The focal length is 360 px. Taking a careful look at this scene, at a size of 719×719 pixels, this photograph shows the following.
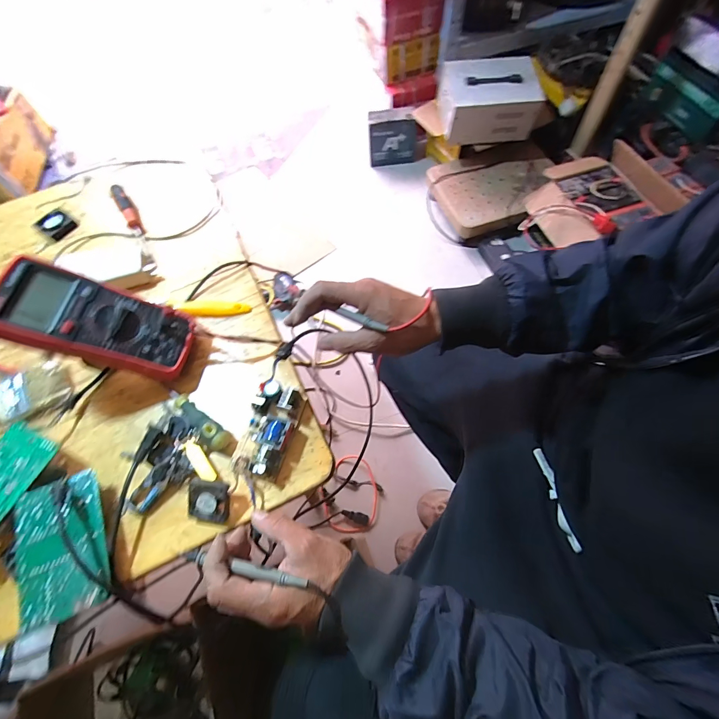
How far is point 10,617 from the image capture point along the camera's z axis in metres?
0.34

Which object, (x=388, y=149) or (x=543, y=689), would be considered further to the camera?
(x=388, y=149)

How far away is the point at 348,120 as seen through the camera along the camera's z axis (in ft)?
4.38

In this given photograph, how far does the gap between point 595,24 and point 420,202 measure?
795 mm

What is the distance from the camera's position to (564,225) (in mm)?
991

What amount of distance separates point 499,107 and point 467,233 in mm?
340

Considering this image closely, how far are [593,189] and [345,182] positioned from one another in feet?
2.64

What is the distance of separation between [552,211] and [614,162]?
0.20 m

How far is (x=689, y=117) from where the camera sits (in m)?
1.02

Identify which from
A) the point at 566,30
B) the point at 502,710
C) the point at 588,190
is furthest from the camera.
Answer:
the point at 566,30

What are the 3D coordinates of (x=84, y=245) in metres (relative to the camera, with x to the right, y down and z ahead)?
(-0.417, -0.173, 0.547)

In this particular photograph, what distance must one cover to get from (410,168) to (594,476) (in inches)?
51.28

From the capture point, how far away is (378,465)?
0.91 metres

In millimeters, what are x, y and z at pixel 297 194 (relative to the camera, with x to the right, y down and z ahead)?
(-233, -623, 1363)

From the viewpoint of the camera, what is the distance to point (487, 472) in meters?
0.45

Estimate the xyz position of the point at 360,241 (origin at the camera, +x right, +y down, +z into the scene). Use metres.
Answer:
(0.005, -0.432, 1.319)

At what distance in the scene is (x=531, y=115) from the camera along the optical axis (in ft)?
3.51

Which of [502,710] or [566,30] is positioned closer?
[502,710]

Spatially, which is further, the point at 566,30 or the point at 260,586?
the point at 566,30

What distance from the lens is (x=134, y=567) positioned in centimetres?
35.7

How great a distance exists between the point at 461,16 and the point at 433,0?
0.12 metres

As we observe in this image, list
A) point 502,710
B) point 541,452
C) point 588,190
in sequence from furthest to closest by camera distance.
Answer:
1. point 588,190
2. point 541,452
3. point 502,710

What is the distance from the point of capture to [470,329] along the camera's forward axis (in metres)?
0.37
